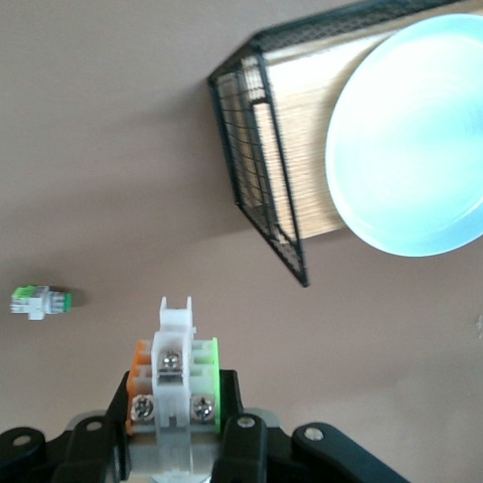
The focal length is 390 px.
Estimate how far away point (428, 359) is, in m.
0.605
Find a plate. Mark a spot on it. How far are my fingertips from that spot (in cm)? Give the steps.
Where the fingertips would meet: at (180, 393), depth ≈ 16.4 cm
Plate: at (425, 150), depth ≈ 32.4 cm
Ahead = object depth − fingertip depth = 32.4 − 16.4 = 16.0 cm
Right of the fingertips ≈ 19.4 cm
Down from the fingertips ≈ -14.2 cm
Straight-line distance = √(ahead² + right² + down²) = √(16.0² + 19.4² + (-14.2)²) = 28.9 cm
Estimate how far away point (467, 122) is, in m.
0.320
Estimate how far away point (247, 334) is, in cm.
55.6
